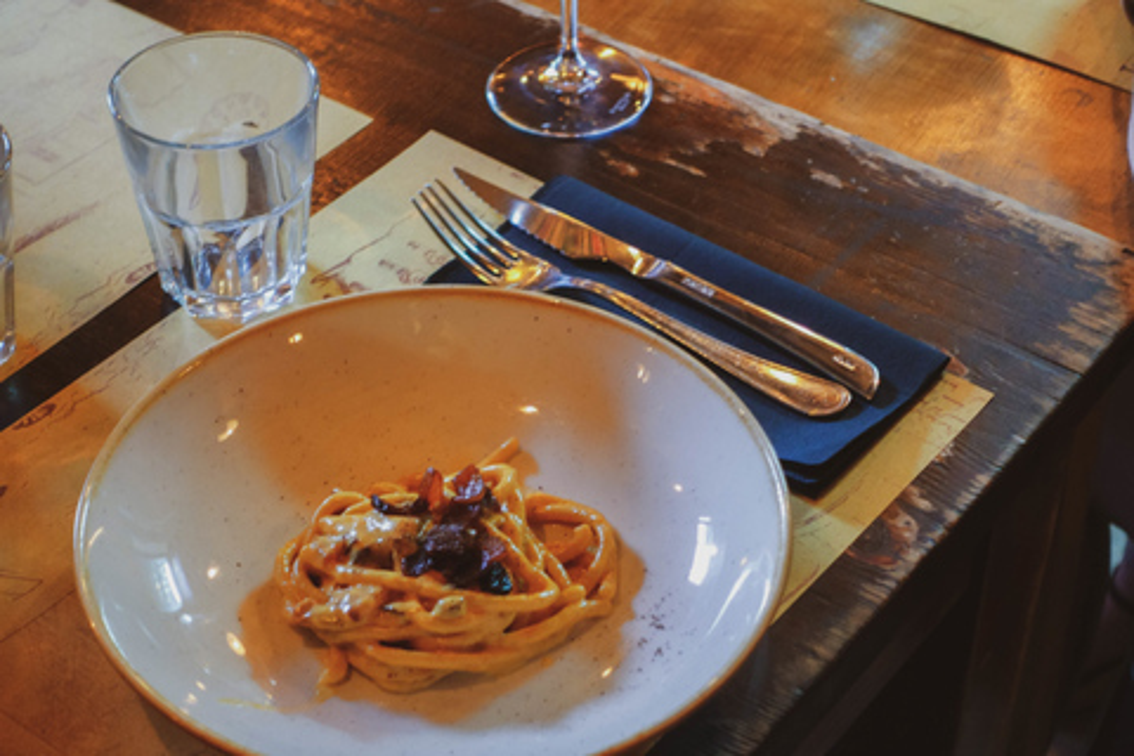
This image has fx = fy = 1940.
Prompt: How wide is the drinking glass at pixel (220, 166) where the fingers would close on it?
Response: 0.071 metres

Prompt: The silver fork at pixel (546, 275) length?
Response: 0.188 metres

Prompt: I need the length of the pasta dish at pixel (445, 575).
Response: 0.109 metres

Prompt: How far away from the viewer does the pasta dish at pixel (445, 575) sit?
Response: 0.629 metres

